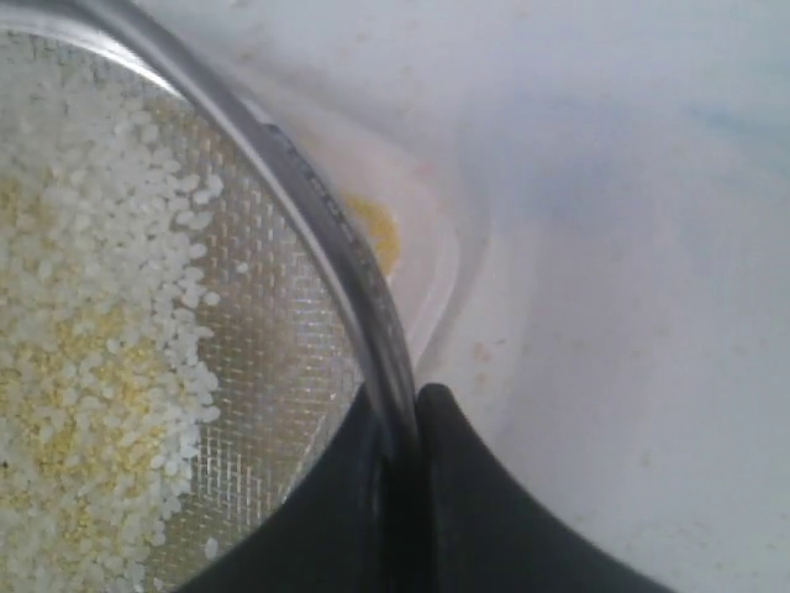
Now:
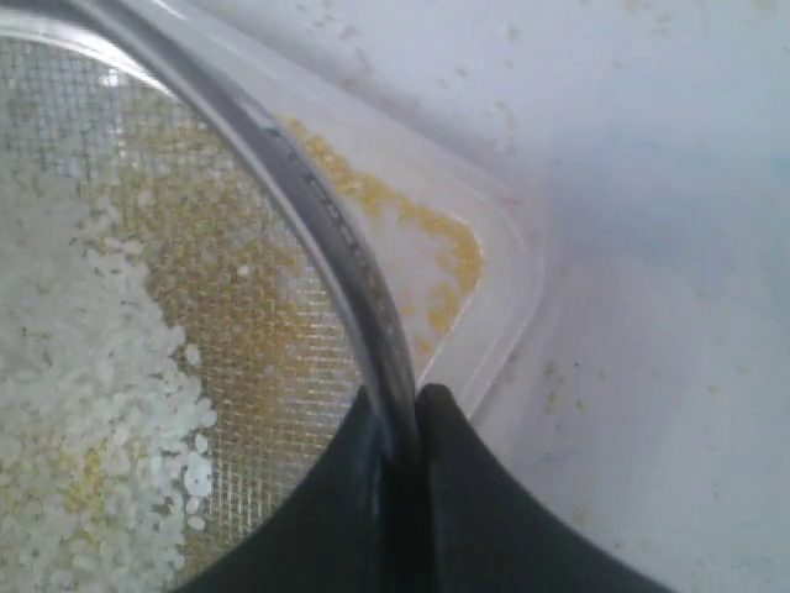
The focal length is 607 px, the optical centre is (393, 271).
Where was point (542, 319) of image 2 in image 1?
[464, 296]
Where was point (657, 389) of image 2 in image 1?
[584, 361]
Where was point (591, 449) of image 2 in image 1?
[523, 426]
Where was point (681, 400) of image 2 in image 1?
[609, 371]
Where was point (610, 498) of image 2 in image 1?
[544, 475]
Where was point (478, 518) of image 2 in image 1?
on the gripper
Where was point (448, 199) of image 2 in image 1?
[359, 176]
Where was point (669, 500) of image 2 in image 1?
[603, 474]
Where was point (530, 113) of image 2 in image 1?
[437, 82]
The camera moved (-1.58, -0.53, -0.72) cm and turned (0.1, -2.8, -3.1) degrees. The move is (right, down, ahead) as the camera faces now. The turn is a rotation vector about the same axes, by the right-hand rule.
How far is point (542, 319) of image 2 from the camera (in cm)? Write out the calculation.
Same point in image 1: (464, 296)
Lens distortion: small
Corrected for the turn = (464, 296) rotated by (-0.1, 2.8, 3.1) degrees = (493, 302)
Disparity in x = 493 − 542 = -49 px
Pixels from centre = 493 − 393 = 100 px
Depth = (focal length × move right − pixels from centre × move ahead) ÷ disparity = (607 × (-1.58) − 100 × (-0.72)) ÷ (-49) = (-959.06 − (-72)) ÷ (-49) = -887.06 ÷ (-49) = 18.1 cm
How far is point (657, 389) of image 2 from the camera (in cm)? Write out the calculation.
Same point in image 1: (584, 361)
Lens distortion: small
Corrected for the turn = (584, 361) rotated by (-0.1, 2.8, 3.1) degrees = (612, 375)
Disparity in x = 612 − 657 = -45 px
Pixels from centre = 612 − 393 = 219 px
Depth = (focal length × move right − pixels from centre × move ahead) ÷ disparity = (607 × (-1.58) − 219 × (-0.72)) ÷ (-45) = (-959.06 − (-157.68)) ÷ (-45) = -801.38 ÷ (-45) = 17.8 cm
